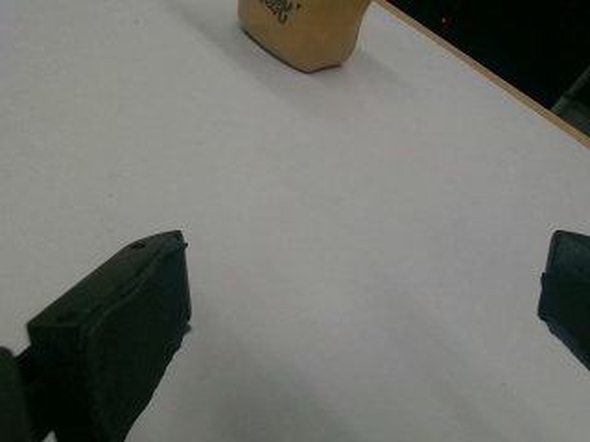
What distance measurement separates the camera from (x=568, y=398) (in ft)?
0.49

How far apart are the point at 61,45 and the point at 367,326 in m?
0.21

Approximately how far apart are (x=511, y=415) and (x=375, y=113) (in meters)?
0.19

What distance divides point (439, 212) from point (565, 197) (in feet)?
0.40

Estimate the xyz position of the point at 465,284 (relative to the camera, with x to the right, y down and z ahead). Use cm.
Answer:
(7.8, 2.9, 17.7)

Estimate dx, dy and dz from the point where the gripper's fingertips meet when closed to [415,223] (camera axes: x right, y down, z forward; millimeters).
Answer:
(41, -5, 85)

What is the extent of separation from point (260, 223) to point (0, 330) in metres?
0.09

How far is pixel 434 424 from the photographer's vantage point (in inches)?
5.08

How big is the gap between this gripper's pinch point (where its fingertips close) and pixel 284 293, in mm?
48

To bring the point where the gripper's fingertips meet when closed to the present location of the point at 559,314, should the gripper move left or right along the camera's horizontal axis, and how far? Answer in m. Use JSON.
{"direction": "right", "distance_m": 0.038}

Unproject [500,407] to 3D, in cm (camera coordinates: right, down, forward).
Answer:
(7.5, 6.9, 13.9)

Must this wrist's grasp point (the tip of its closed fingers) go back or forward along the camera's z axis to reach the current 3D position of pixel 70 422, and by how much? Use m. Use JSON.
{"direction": "back", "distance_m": 0.049}

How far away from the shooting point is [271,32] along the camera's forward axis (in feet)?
0.86

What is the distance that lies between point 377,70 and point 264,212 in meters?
0.20

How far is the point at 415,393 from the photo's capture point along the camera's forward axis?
0.14m

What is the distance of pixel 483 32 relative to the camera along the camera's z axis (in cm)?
159.3

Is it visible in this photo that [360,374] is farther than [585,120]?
No

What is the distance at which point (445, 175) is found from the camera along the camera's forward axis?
235mm

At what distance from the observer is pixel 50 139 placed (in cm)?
17.0

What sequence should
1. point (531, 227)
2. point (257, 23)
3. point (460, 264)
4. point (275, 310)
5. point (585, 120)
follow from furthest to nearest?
point (585, 120) → point (257, 23) → point (531, 227) → point (460, 264) → point (275, 310)

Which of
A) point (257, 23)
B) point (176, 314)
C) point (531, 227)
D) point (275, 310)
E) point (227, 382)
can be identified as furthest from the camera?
point (257, 23)

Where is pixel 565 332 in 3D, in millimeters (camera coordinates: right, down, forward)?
(57, 24, 80)

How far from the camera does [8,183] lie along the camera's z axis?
150mm

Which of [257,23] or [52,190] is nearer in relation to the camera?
[52,190]

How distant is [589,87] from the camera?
131.2 cm

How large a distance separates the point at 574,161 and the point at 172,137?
0.30m
